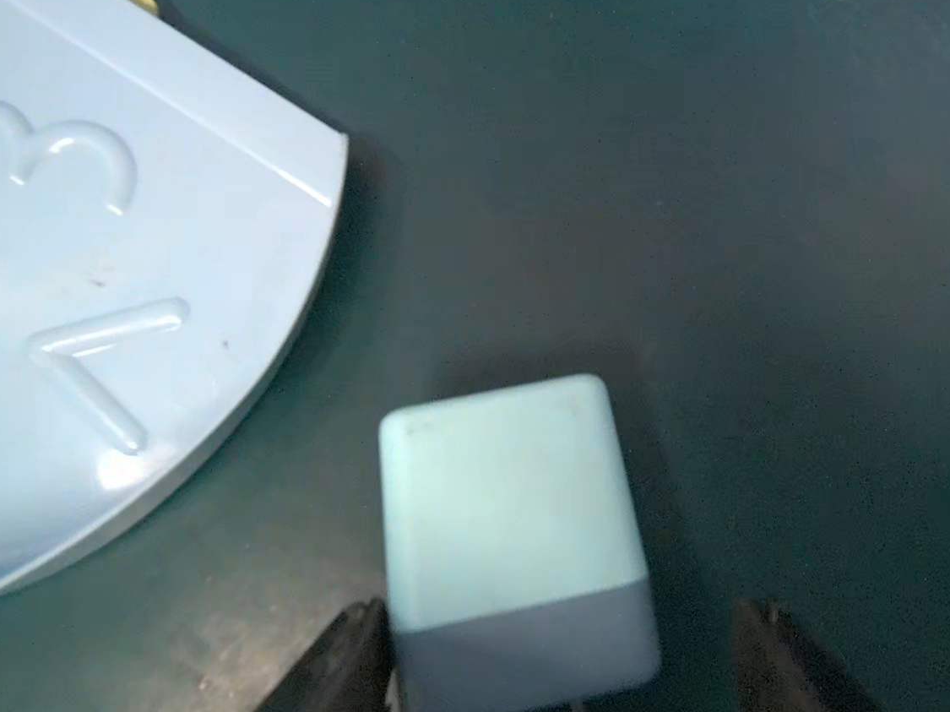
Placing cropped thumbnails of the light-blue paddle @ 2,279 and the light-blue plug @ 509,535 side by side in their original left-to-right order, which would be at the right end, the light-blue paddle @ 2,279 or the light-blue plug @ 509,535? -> the light-blue plug
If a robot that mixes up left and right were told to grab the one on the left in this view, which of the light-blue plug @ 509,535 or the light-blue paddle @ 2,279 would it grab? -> the light-blue plug
